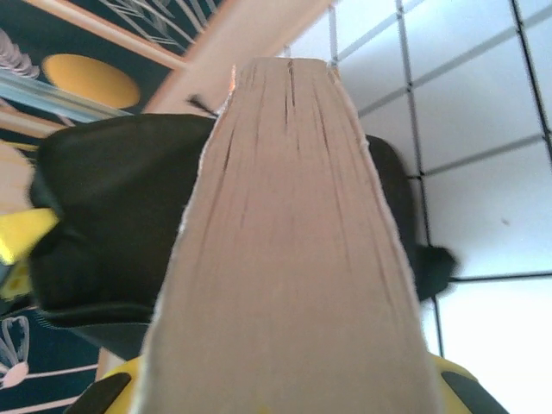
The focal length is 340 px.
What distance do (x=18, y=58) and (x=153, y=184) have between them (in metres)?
0.613

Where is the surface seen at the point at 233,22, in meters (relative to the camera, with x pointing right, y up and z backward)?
(-0.070, 0.310, -0.559)

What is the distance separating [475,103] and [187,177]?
0.259 meters

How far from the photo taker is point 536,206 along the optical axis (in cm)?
24.5

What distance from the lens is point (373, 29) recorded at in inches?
16.28

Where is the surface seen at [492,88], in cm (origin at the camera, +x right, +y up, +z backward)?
(18.4, 10.4, -28.7)

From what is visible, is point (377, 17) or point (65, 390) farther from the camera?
point (65, 390)

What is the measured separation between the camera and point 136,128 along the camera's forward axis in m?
0.288

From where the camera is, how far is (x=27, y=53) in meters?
0.645

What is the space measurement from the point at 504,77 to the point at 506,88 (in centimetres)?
1.1

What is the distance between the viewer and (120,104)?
0.781 m

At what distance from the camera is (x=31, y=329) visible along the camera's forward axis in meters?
0.638

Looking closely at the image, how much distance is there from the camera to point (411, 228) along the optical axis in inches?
12.12

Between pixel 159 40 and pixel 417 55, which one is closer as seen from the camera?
pixel 417 55

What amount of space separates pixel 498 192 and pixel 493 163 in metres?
0.025

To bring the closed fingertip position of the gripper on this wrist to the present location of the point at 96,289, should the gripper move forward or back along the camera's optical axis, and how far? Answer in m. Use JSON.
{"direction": "forward", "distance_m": 0.145}

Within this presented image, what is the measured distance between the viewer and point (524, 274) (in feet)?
0.796

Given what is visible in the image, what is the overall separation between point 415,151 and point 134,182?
26.1 centimetres

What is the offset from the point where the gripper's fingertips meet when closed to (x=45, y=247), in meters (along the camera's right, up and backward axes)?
(-0.158, 0.010, -0.135)

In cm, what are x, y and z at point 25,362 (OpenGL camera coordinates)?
(-46.1, -28.0, -62.1)

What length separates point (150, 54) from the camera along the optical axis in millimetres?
635

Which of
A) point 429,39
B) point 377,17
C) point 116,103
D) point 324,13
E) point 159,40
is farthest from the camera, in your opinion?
point 116,103

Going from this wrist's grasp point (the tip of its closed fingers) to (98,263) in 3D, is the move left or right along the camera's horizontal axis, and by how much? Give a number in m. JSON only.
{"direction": "left", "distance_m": 0.129}

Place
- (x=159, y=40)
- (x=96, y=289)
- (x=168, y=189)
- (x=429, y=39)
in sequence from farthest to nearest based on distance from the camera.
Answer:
1. (x=159, y=40)
2. (x=429, y=39)
3. (x=168, y=189)
4. (x=96, y=289)

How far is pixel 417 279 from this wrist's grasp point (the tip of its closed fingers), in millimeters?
237

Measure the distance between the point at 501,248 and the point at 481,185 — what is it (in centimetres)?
5.4

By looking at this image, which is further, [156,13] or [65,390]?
[65,390]
